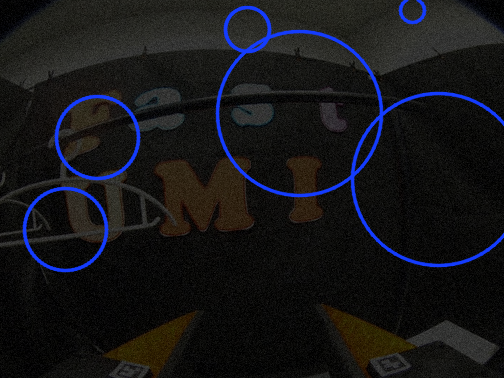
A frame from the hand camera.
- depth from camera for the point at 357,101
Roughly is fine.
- 27 centimeters from the camera.
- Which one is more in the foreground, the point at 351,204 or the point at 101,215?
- The point at 101,215 is closer.
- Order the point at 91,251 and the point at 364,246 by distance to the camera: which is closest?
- Should be the point at 91,251.
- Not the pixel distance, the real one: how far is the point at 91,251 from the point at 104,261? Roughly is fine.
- Close to 8 centimeters.
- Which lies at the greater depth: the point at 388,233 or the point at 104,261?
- That would be the point at 388,233.
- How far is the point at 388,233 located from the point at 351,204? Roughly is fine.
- Roughly 31 centimeters in a straight line.
